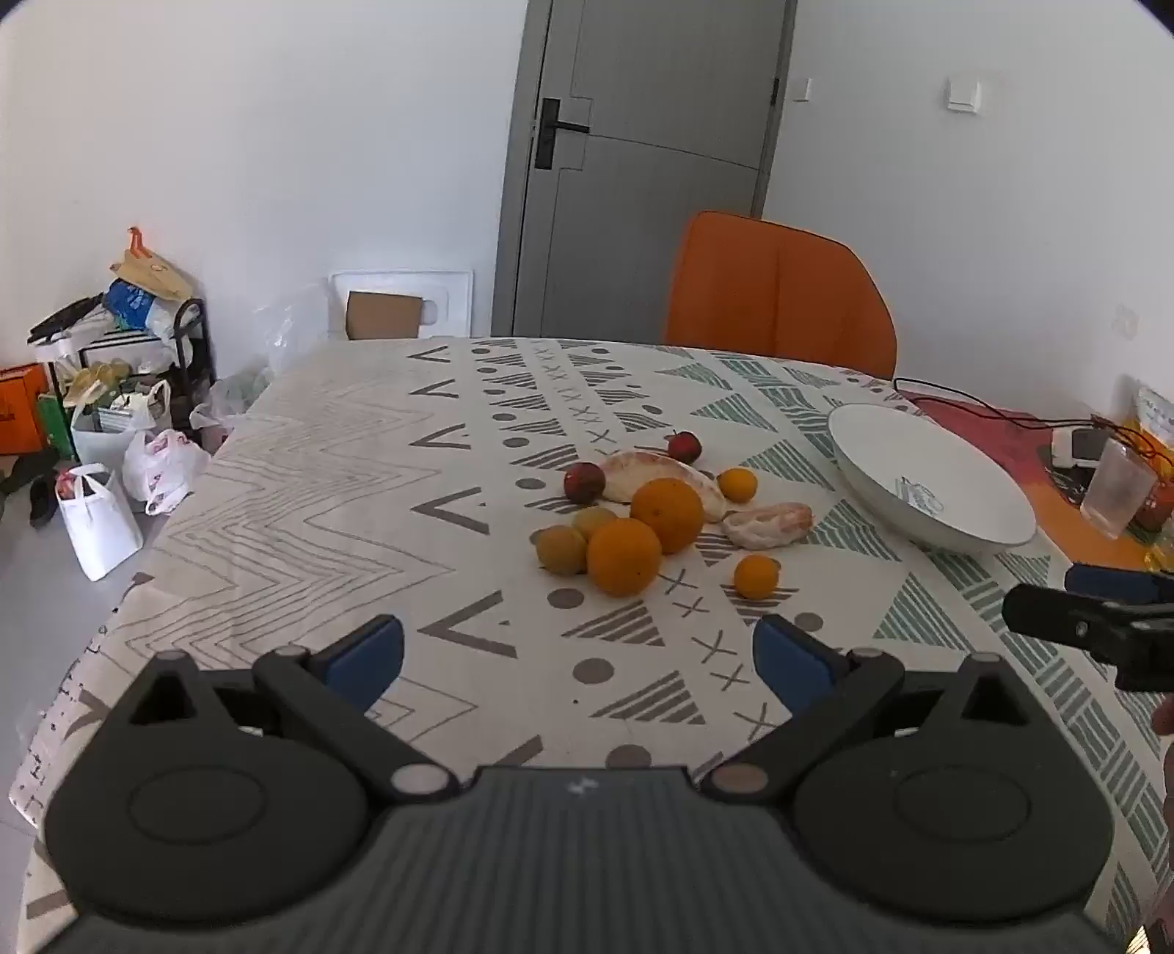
- Jaw opening for the orange at pixel (x=625, y=548)? Tell me briefly.
- Looks like 0.037 m.
- Which one is more in the foreground, the white plate at pixel (x=927, y=481) or the orange at pixel (x=625, y=548)? Answer in a sentence.
- The orange is in front.
